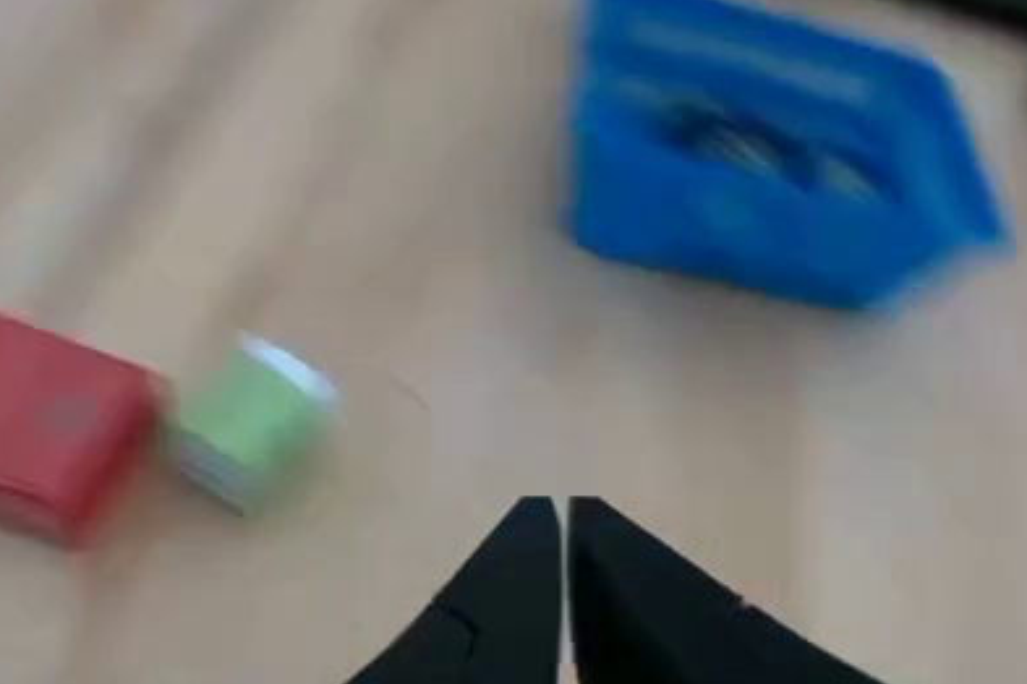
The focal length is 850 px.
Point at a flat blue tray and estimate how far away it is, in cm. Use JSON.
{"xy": [787, 134], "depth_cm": 35.8}
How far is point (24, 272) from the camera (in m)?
0.260
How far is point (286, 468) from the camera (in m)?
0.234
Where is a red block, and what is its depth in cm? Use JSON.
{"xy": [6, 424], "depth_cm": 20.2}
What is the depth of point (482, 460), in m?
0.256
